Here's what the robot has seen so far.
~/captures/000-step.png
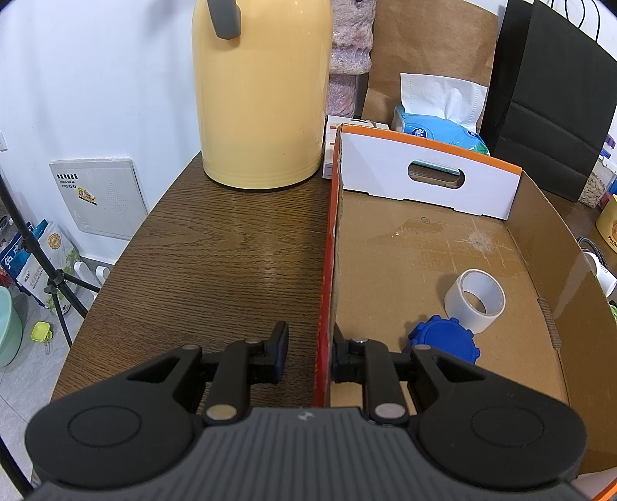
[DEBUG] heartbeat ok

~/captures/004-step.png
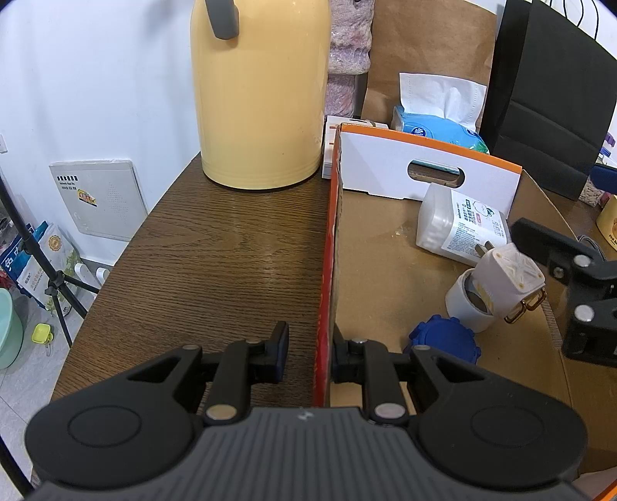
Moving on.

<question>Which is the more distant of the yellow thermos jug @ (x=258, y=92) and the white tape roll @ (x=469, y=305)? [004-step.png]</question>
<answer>The yellow thermos jug</answer>
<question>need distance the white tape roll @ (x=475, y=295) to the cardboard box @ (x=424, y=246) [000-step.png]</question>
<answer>6.7 cm</answer>
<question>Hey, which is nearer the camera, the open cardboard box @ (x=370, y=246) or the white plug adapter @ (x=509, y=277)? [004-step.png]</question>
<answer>The white plug adapter</answer>
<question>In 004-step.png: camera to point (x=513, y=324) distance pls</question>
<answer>19.8 cm</answer>
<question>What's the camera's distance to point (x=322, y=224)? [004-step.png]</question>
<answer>26.5 cm</answer>
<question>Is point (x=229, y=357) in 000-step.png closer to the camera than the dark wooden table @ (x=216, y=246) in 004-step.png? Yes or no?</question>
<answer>Yes</answer>
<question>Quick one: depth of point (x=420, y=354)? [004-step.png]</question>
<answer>8.7 cm</answer>
